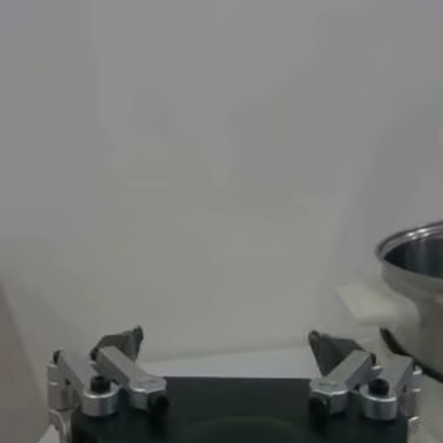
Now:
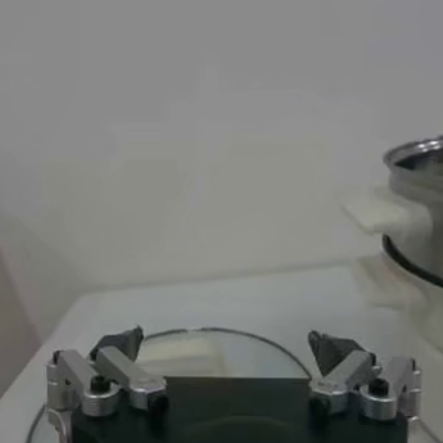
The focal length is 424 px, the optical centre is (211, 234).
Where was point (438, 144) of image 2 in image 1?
[427, 232]
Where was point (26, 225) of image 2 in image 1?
[43, 300]
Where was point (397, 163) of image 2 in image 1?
[388, 255]
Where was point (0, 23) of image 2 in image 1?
[29, 118]
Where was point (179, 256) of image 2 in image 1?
[189, 330]
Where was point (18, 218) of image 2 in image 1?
[36, 294]
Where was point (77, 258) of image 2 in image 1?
[91, 333]
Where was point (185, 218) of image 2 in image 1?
[196, 294]
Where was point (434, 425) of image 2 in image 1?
out of view
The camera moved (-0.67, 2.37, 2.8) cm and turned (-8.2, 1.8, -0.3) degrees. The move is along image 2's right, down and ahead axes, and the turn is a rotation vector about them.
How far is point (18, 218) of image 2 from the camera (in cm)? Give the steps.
Match in image 1: (36, 294)
Lens distortion: small
Without the rotation = (36, 294) rotated by (8.2, -1.8, 0.3) degrees = (22, 232)
Parallax in y = 232 − 218 = 14 px
Pixels from centre = 232 − 234 = -2 px
Depth = (focal length × move down − pixels from centre × move ahead) ÷ parallax = (424 × 2.37 − (-2) × 2.8) ÷ 14 = (1004.88 − (-5.6)) ÷ 14 = 1010.48 ÷ 14 = 72.2 cm
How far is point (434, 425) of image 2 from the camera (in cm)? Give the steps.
Match in image 1: out of view, so can't triangulate
Estimated depth ≈ 33.2 cm
